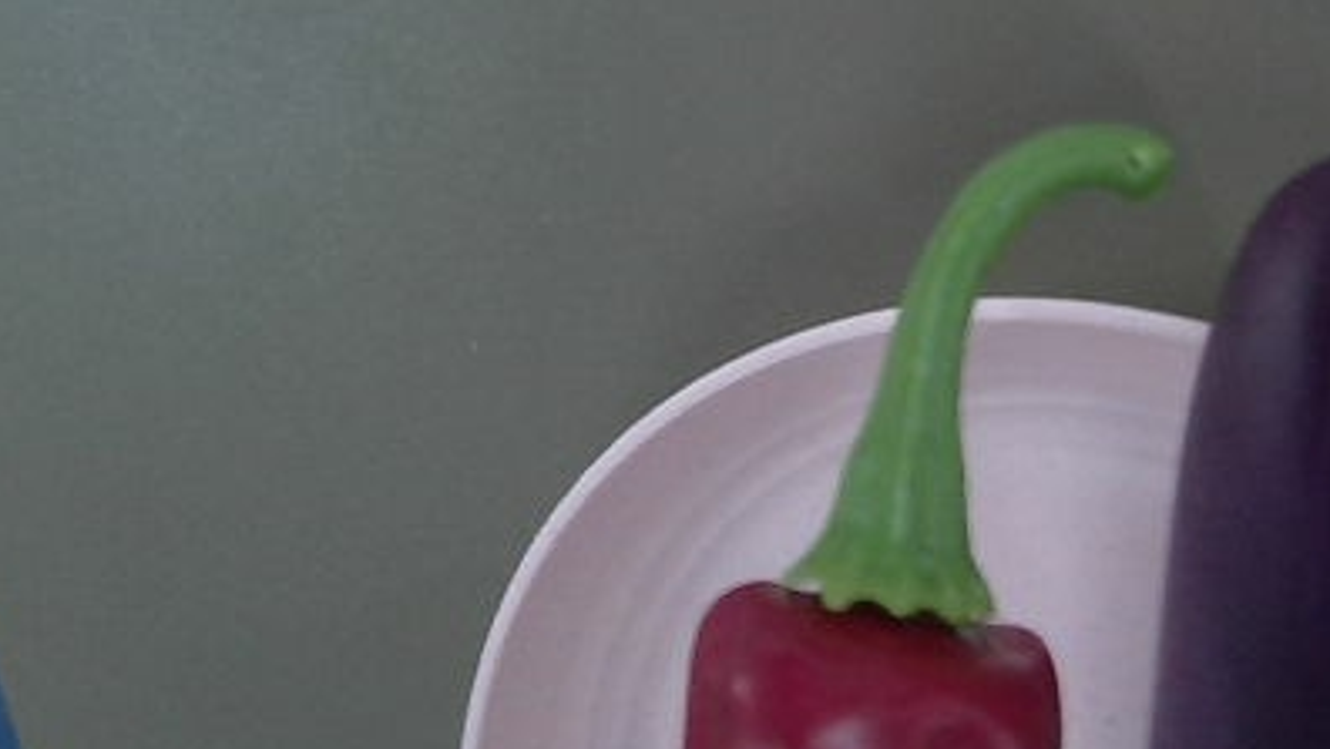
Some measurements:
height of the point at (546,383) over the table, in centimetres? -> 0.0
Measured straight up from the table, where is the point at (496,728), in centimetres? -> 2.9
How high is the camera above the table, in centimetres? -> 23.6
